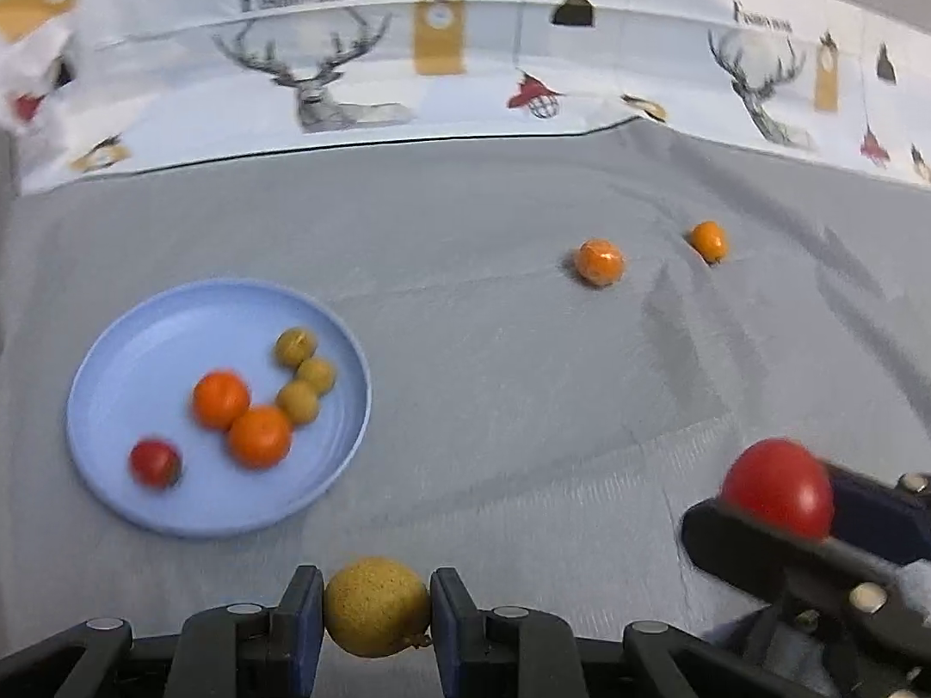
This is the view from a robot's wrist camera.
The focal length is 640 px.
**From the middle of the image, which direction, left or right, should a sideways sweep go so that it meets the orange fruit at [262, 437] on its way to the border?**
Left.

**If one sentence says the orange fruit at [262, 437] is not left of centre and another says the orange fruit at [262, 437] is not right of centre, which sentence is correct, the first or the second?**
The second.

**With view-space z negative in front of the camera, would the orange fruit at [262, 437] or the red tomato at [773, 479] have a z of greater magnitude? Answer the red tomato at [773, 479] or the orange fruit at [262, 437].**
The orange fruit.

